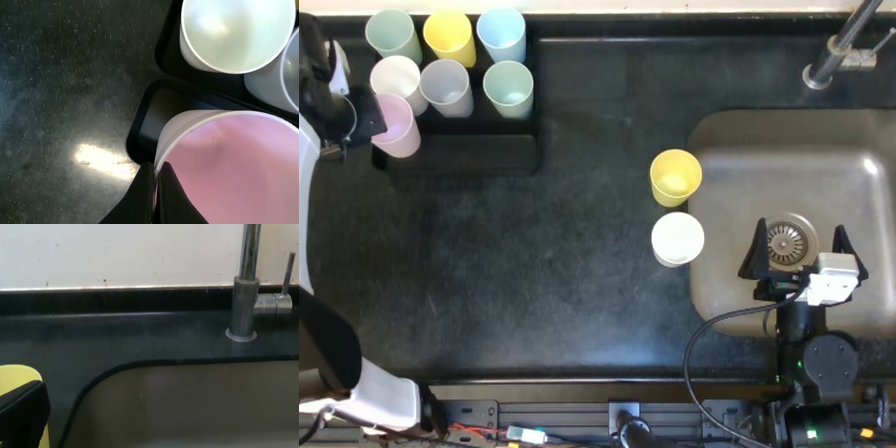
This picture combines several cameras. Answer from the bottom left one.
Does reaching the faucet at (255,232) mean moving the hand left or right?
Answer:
right
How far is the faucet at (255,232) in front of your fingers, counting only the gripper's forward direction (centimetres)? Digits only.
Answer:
31.6
